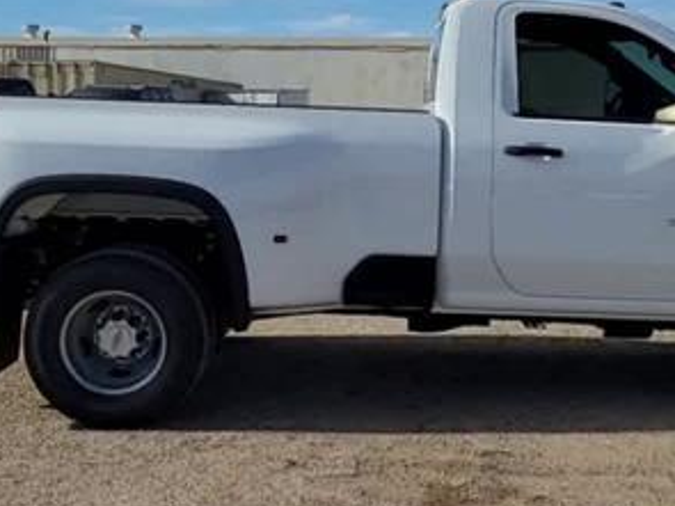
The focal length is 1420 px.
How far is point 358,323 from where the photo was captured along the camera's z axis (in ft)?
33.6

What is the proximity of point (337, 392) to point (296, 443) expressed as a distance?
118 cm

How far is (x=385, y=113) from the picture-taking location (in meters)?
7.02

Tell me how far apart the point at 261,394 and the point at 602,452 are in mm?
2068

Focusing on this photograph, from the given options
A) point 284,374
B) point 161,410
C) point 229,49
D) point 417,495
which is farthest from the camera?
point 229,49

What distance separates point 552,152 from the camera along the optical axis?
697 cm

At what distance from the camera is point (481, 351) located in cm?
919

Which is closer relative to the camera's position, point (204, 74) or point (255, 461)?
point (255, 461)

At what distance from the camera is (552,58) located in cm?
730

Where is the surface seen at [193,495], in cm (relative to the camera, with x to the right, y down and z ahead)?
(-57, 97, 581)

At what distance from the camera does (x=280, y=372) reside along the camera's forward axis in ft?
27.7

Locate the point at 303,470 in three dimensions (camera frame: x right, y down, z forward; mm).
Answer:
(-145, 940, 6221)

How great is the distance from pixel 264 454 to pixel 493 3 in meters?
2.56

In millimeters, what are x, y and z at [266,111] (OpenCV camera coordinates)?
(-340, -685, 6911)

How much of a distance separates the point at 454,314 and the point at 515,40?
1434mm

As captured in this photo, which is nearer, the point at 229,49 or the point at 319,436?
the point at 319,436

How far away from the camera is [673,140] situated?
6987mm

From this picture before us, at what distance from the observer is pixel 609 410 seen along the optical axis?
7.42 m

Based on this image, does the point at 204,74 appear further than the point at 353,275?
Yes

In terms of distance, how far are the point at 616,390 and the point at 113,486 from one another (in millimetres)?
3208

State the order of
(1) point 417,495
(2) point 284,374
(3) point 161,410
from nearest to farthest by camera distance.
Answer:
(1) point 417,495, (3) point 161,410, (2) point 284,374

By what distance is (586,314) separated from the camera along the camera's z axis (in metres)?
7.15

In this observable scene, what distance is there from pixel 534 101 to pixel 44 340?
266 cm
